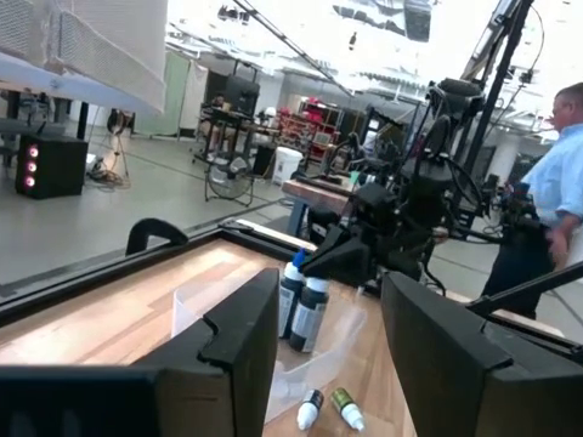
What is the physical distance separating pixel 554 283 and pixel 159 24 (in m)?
0.752

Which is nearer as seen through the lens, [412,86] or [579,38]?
[579,38]

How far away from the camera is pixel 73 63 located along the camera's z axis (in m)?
0.133

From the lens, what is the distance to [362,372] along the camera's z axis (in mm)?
517

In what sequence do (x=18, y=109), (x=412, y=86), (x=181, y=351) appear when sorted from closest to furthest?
(x=181, y=351) < (x=18, y=109) < (x=412, y=86)

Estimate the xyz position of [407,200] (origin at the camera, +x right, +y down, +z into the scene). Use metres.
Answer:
(0.148, -0.022, 0.499)

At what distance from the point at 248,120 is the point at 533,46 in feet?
11.430

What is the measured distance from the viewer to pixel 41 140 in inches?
136.38

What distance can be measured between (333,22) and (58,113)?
3.558 metres

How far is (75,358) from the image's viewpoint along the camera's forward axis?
412 millimetres

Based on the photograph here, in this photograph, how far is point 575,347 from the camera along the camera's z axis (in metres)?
0.704

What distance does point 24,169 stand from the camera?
353.0cm

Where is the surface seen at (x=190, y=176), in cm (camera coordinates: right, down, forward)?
(-138.4, -57.3, 543.0)

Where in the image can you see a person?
(562, 182)

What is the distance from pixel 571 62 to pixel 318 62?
2.982 metres

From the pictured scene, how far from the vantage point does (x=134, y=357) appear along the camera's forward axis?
1.429 feet

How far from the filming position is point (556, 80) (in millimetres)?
4309

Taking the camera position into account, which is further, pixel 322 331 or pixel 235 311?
pixel 322 331
